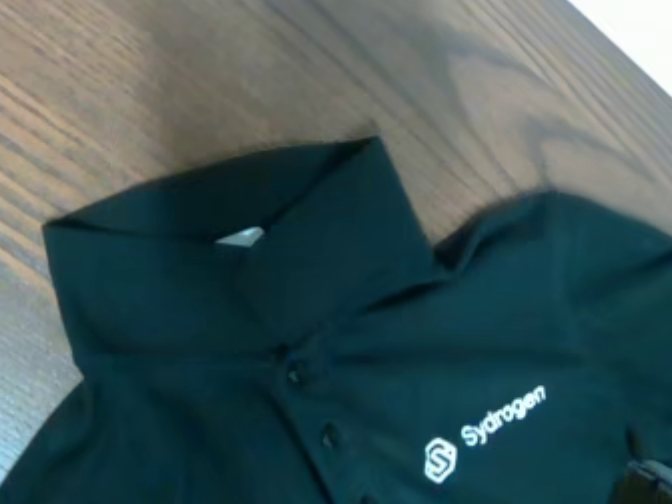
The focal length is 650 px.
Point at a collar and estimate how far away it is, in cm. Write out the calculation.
Position in the image: (340, 254)
Edge pixels: (63, 309), (410, 208)
Apparent size = sqrt((410 - 63)^2 + (309 - 208)^2) = 361 px
Real size ≈ 19.2 cm
Depth = focal length * real size / apparent size = 650 * 19.2 / 361 = 34.6 cm
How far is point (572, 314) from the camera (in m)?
0.41
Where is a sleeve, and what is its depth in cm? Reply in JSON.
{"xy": [652, 288], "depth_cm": 43.2}
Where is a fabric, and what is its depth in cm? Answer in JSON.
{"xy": [340, 442], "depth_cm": 34.8}
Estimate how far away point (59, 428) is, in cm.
30.7
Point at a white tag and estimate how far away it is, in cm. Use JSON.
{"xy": [243, 237], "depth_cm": 34.9}
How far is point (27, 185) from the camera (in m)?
0.32
